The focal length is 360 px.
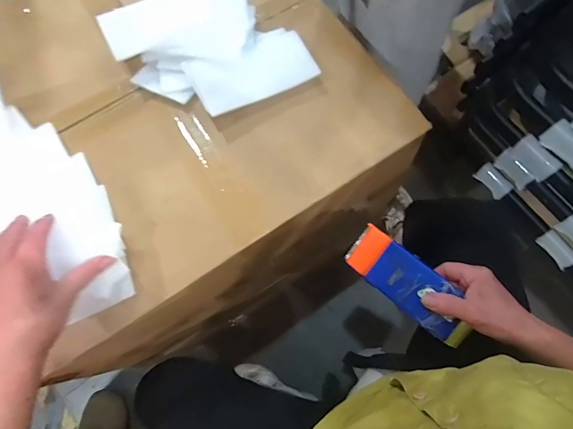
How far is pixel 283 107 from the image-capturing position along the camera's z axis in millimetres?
454

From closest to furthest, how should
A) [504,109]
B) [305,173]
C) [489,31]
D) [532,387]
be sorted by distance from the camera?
[532,387]
[305,173]
[504,109]
[489,31]

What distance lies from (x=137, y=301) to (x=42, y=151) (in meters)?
0.212

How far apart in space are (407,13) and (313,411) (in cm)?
58.7

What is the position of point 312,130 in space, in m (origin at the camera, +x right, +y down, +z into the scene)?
(0.034, -0.103, 0.439)

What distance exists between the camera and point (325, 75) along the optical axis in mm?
462

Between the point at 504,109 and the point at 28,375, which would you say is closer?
the point at 28,375

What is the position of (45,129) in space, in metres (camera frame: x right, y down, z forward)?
(-0.287, -0.104, 0.472)

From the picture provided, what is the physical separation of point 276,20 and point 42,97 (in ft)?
1.069

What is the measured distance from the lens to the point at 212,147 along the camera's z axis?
45.2 cm

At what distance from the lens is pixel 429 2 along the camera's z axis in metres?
0.467

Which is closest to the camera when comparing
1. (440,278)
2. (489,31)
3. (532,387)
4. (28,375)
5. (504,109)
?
(532,387)

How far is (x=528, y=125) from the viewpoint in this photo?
0.598m

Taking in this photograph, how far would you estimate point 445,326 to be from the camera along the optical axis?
376mm

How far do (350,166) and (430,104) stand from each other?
63.7cm

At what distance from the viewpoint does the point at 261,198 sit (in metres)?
0.426

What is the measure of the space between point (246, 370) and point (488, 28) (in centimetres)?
101.1

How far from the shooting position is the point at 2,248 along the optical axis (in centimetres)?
34.7

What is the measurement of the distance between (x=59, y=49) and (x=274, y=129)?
339mm

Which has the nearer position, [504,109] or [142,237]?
[142,237]

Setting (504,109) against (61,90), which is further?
(504,109)

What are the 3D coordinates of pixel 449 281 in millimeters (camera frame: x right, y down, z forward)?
(183, 75, 386)

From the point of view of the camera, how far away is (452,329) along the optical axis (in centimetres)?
37.5
